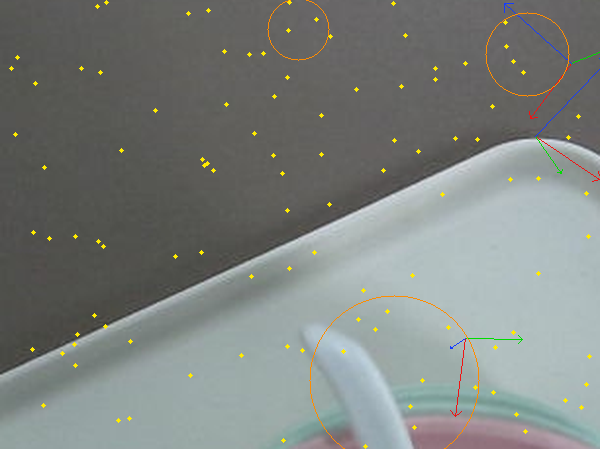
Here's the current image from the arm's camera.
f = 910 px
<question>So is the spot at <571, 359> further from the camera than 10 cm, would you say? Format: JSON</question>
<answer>{"estimate": true}</answer>
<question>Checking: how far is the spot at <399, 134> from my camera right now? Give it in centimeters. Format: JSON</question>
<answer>{"estimate_cm": 28.9}</answer>
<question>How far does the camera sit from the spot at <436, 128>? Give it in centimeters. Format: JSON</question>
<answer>{"estimate_cm": 28.8}</answer>
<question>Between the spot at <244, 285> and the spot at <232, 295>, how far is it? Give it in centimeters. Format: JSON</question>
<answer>{"estimate_cm": 0.5}</answer>
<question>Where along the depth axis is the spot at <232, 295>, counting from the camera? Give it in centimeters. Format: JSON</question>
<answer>{"estimate_cm": 28.4}</answer>
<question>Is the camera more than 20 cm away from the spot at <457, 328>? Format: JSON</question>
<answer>{"estimate": true}</answer>
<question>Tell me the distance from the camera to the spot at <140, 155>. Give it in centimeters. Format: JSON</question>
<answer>{"estimate_cm": 29.7}</answer>
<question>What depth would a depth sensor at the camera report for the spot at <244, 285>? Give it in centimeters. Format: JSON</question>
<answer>{"estimate_cm": 28.3}</answer>
